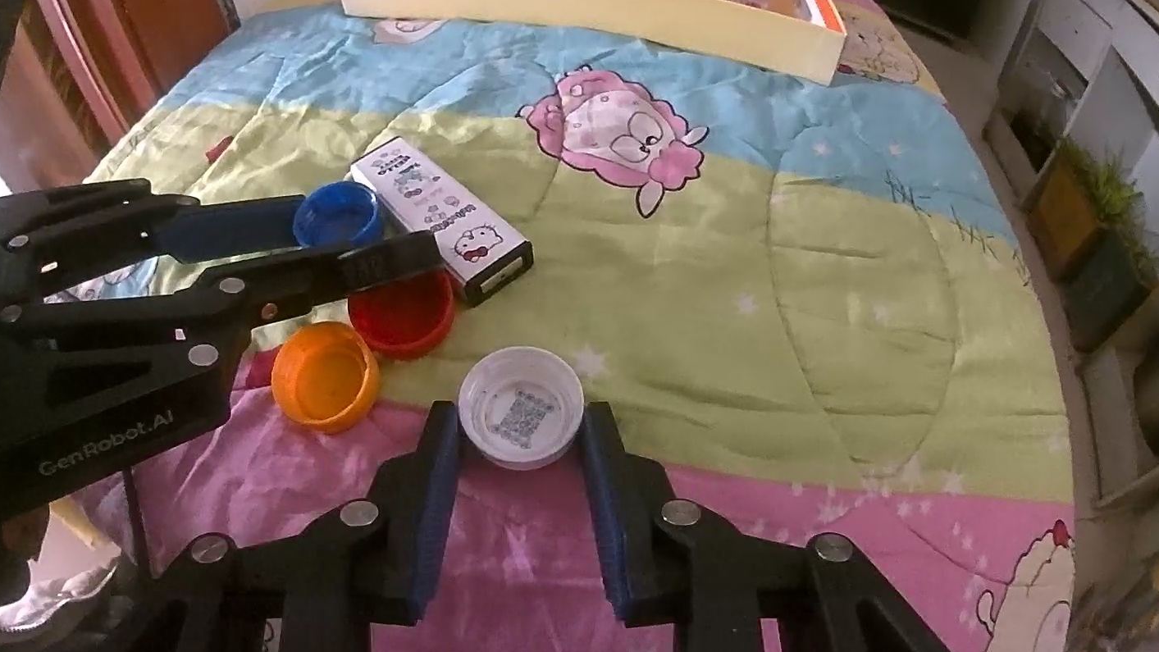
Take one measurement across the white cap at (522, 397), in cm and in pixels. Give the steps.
Real size ≈ 3.1 cm
Edge pixels: (504, 468), (535, 347)
Size in the image = √((535 − 504)² + (468 − 347)²) = 125 px
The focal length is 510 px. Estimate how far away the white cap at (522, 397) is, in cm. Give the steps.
Distance from the camera = focal length × real size / size in the image = 510 × 3.1 / 125 = 12.6 cm
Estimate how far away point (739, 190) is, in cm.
17.6
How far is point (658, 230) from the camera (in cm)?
16.6
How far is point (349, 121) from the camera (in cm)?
21.4
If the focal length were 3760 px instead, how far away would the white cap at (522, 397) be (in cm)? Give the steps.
Distance from the camera = focal length × real size / size in the image = 3760 × 3.1 / 125 = 93.2 cm
